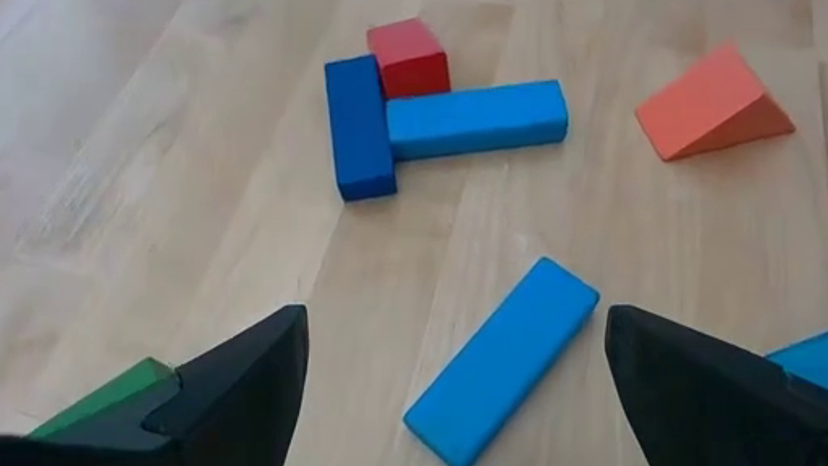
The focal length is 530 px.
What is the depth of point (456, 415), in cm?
16.5
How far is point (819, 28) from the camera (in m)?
0.245
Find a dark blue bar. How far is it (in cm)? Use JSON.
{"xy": [358, 128], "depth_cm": 22.6}
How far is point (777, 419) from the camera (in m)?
0.062
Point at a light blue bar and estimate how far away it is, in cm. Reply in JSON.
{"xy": [503, 364], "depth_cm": 17.1}
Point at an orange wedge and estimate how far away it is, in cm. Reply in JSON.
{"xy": [712, 102], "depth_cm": 20.7}
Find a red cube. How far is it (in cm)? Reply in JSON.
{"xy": [409, 57], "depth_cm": 22.8}
